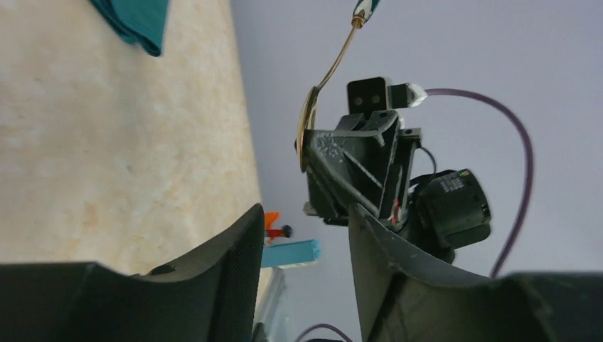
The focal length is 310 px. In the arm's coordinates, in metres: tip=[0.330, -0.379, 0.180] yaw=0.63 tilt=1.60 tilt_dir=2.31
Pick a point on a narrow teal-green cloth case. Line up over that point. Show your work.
Narrow teal-green cloth case: at (136, 17)
Where the gripper would land: (27, 252)
Gap right in the picture ≈ -0.065 m, after correcting for the viewing angle (in raw pixels, the point is right of the landing spot)
Gap up in the picture ≈ 0.198 m
Picture right, in the arm's axes = (cos(yaw), sin(yaw)) = (cos(0.63), sin(0.63)) = (0.808, 0.589)
Picture up, in the arm's axes = (-sin(yaw), cos(yaw)) = (-0.589, 0.808)
Move = gap right * picture right + gap up * picture up = -0.065 * (0.808, 0.589) + 0.198 * (-0.589, 0.808) = (-0.169, 0.122) m
New position = tip + move = (0.330, -0.379) + (-0.169, 0.122) = (0.161, -0.257) m
Length of the move = sqrt((-0.169)^2 + 0.122^2) = 0.208 m
Already lined up (within 0.02 m)? 0.208 >= 0.02, so no
